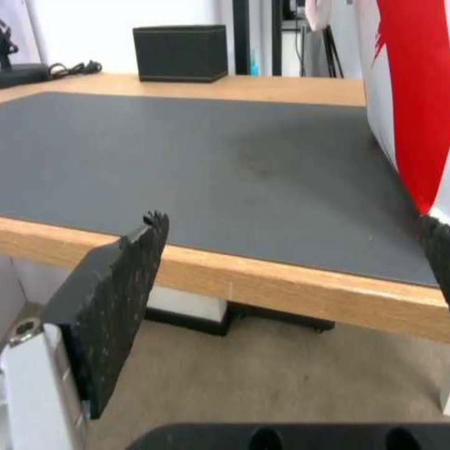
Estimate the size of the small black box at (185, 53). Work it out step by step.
Real size: about 22.5 cm
Edge pixels: (136, 55), (226, 53)
Apparent size = sqrt((226 - 136)^2 + (55 - 53)^2) = 90 px
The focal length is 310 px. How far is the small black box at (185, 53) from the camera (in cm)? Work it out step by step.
Depth = focal length * real size / apparent size = 310 * 22.5 / 90 = 77.5 cm
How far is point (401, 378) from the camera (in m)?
1.07
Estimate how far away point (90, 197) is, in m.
0.32
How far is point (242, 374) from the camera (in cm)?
109.6
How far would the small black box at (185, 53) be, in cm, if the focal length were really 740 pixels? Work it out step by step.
Depth = focal length * real size / apparent size = 740 * 22.5 / 90 = 185.0 cm
